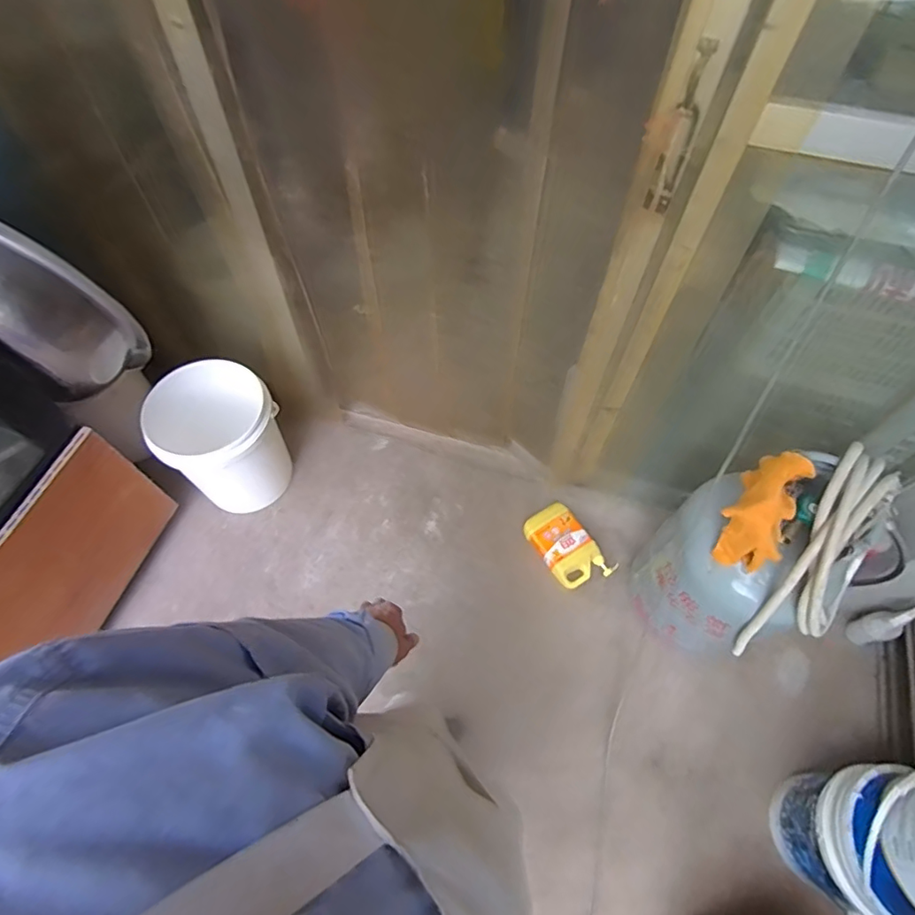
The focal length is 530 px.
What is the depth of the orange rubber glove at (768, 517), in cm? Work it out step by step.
Opposite edges: (799, 452), (747, 572)
Real span ≈ 23.4 cm
Span in the image = √((799 − 747)² + (572 − 452)²) = 131 px
Depth = focal length × real span ÷ span in the image = 530 × 23.4 ÷ 131 = 94.7 cm
